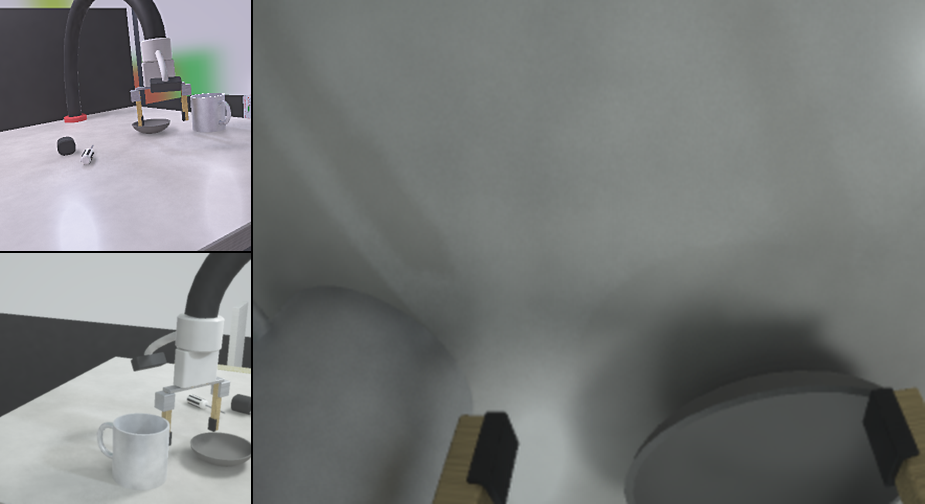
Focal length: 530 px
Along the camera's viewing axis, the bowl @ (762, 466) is 0.190m out.
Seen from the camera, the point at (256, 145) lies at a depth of 0.147m.
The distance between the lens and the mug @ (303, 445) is 0.120m.
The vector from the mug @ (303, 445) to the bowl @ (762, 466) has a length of 0.162m.
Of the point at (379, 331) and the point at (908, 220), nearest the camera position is the point at (908, 220).
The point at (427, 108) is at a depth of 0.134m.
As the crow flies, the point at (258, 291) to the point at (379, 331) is 0.065m.
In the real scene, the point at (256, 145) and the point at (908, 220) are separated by 0.201m, point to point.
